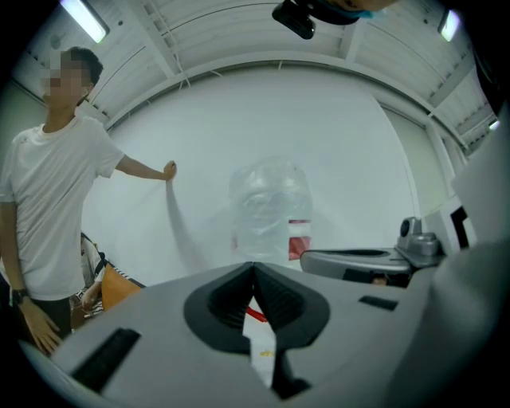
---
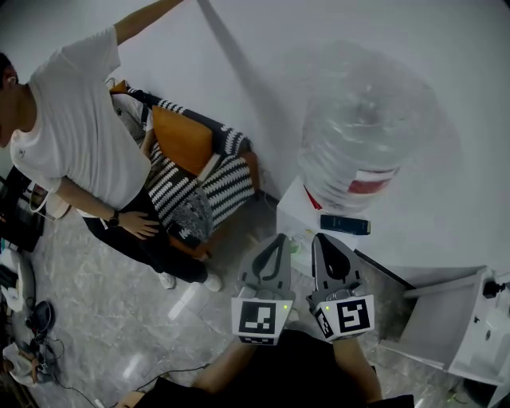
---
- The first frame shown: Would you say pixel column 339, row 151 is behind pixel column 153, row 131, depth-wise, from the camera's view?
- no
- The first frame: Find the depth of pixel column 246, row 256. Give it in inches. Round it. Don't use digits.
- eleven inches
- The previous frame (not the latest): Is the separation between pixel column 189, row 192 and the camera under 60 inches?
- yes
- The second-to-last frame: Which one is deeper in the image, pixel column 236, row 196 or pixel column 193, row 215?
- pixel column 193, row 215
